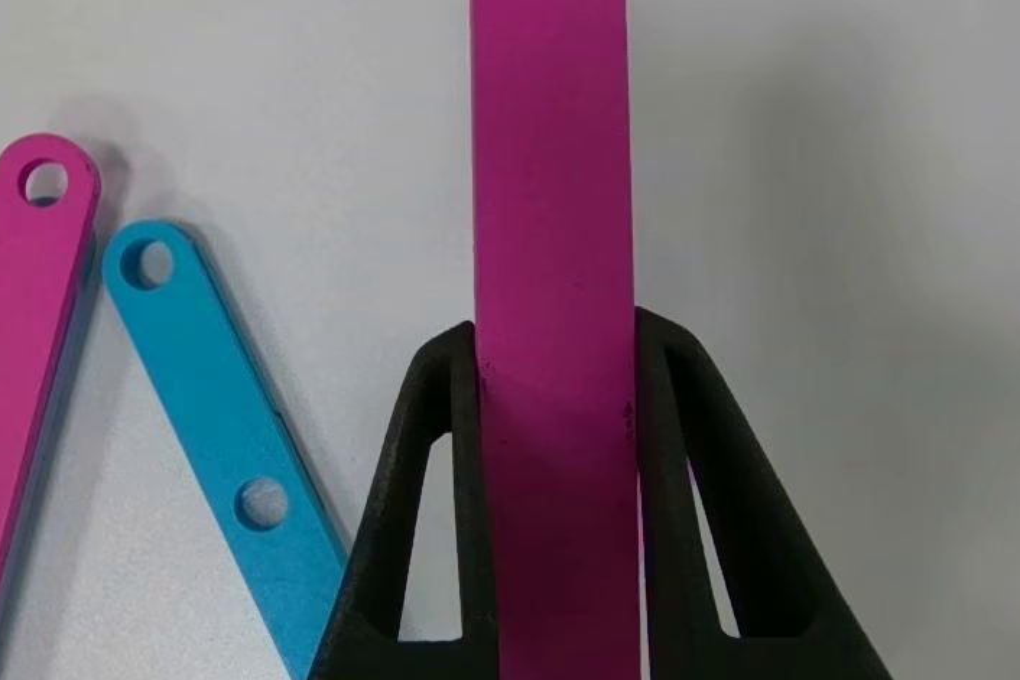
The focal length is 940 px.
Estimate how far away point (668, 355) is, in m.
0.121
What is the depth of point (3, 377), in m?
0.173
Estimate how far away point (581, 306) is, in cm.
12.2
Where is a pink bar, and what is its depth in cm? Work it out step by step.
Pixel: (552, 153)
Opposite edges: (477, 345), (633, 341)
Apparent size = √((633 - 477)² + (345 - 341)²) = 156 px
Physical size ≈ 2.0 cm
Depth = focal length · physical size / apparent size = 940 · 2.0 / 156 = 12.1 cm
